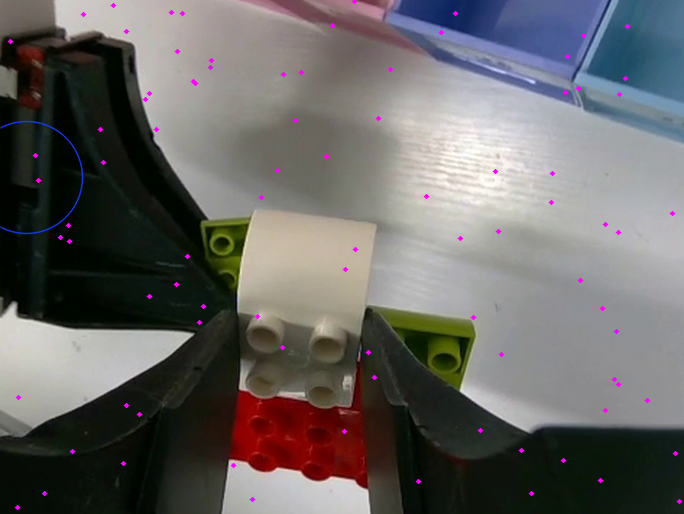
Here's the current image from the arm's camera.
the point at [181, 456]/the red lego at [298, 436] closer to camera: the point at [181, 456]
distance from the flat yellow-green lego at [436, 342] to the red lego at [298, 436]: 0.048 metres
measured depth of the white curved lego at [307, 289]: 0.135 metres
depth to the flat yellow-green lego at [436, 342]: 0.167 metres
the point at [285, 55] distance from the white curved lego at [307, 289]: 0.223 metres
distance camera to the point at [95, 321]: 0.215 metres
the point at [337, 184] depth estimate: 0.316 metres
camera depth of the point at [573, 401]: 0.276 metres
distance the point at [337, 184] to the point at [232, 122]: 0.080 metres
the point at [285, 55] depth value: 0.321 metres
